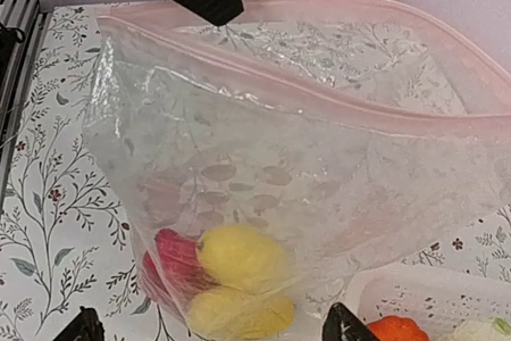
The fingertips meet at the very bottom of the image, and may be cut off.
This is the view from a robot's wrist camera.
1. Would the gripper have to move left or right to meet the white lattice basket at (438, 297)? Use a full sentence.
To line up with the white lattice basket, the gripper must shift right.
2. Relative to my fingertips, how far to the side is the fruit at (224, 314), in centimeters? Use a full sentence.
Measured left/right from the fingertips, the fruit at (224, 314) sits 1.3 centimeters to the right.
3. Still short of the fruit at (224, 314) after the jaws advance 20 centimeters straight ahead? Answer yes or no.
no
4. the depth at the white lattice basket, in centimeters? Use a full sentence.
In camera coordinates, the white lattice basket has a depth of 29.3 centimeters.
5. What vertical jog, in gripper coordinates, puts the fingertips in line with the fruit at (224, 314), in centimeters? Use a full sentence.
The up/down move of the end effector in its own frame that lines it up with the fruit at (224, 314) is 18.0 centimeters down.
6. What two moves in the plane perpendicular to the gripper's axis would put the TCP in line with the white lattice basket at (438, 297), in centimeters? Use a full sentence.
To line the gripper up with the white lattice basket at (438, 297) in its own frame, it should move 21.5 centimeters to the right and 18.1 centimeters down.
